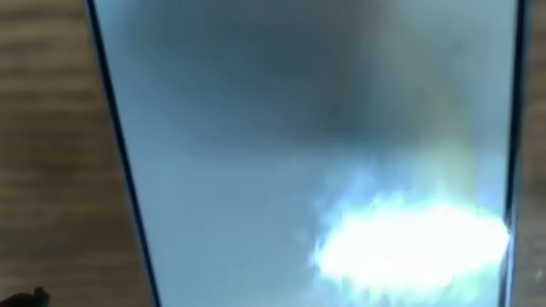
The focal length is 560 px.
Question: What's the camera's distance to the point at <524, 71>?
Answer: approximately 100 mm

Question: Straight-line distance, the point at <336, 131> to the point at <192, 105>?
Answer: approximately 28 mm

Question: From where this photo was taken, how far away is the point at <444, 292>?
Answer: approximately 119 mm

Question: Distance of the point at <192, 105> from the lens?
Answer: approximately 107 mm

Question: From where this photo was taken, how far away is the point at <240, 14>?
Answer: approximately 99 mm

Question: Distance from camera to the point at <336, 131>: does it exceed 200 mm? Answer yes or no.
Answer: no

Question: What's the 3D distance the point at <524, 71> to the point at <240, 14>?
Answer: approximately 54 mm

